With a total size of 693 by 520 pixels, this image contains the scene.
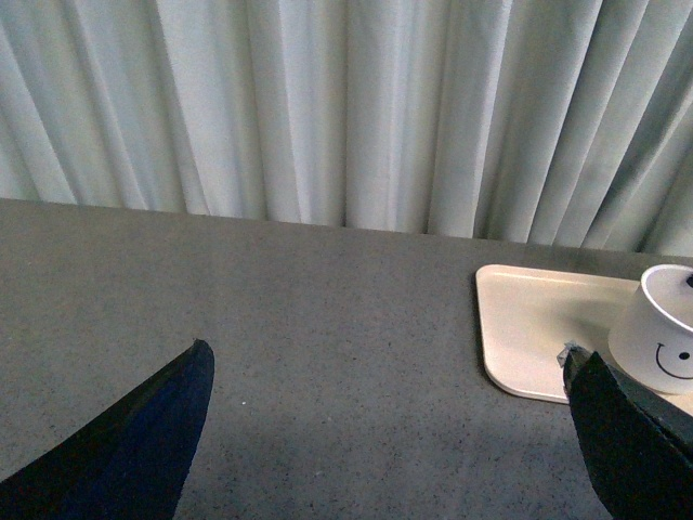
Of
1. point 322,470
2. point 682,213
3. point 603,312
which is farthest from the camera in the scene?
point 682,213

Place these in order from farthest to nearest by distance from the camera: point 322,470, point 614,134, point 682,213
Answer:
point 682,213
point 614,134
point 322,470

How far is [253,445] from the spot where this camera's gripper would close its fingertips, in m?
0.289

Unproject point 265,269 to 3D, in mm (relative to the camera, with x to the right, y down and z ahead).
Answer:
(-108, 4, 585)

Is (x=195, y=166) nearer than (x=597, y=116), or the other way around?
(x=597, y=116)

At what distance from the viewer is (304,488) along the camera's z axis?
320 mm

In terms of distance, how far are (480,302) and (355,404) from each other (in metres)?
0.211

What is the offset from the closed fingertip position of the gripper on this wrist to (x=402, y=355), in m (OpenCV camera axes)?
(0.049, 0.070, 0.341)

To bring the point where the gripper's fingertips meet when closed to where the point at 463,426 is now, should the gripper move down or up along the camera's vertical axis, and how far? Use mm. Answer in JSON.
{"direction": "down", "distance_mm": 116}

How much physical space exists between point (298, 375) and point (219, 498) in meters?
0.131

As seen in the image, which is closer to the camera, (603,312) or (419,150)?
(603,312)

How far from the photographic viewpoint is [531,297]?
1.745 feet

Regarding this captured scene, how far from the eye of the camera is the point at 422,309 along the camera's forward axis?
1.677 feet

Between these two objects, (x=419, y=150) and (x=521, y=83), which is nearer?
(x=521, y=83)

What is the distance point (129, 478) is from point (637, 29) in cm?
60.3

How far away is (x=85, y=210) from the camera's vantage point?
74.2 centimetres

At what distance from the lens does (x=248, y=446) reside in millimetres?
348

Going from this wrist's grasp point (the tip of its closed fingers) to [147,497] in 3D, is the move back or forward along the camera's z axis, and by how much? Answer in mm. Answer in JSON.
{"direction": "back", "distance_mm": 27}

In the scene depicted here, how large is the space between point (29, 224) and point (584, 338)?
81.6 cm

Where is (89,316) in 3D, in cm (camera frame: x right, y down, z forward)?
(-29.3, 5.8, 49.0)

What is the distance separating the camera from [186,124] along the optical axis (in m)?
0.610

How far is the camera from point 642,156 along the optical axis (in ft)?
1.831

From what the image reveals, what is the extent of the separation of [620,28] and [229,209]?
58.2 centimetres

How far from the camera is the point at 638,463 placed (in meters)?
0.076

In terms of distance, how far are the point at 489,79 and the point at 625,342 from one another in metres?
0.337

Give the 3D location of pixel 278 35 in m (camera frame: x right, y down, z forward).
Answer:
(-0.083, -0.286, 0.532)

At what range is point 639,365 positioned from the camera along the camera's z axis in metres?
0.380
